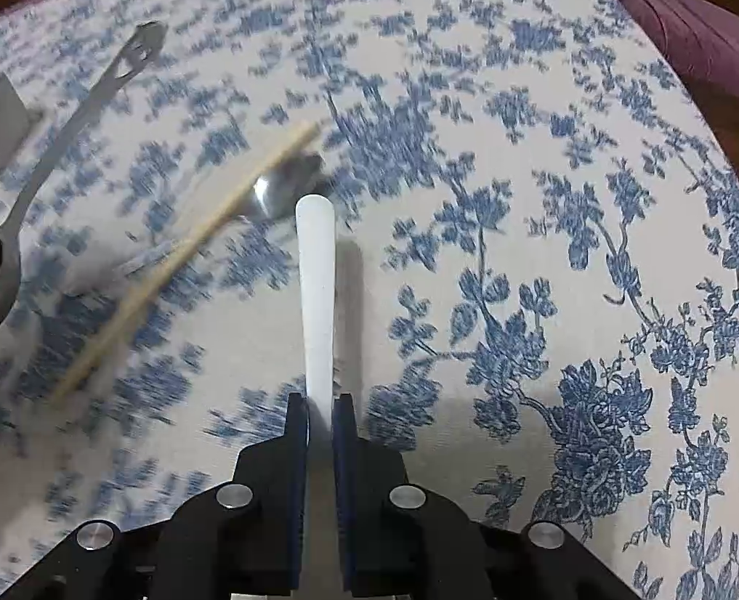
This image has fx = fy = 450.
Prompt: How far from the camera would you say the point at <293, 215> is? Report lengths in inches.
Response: 8.1 inches

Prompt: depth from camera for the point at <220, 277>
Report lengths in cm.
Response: 18.9 centimetres

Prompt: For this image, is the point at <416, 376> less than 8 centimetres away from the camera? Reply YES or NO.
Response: NO

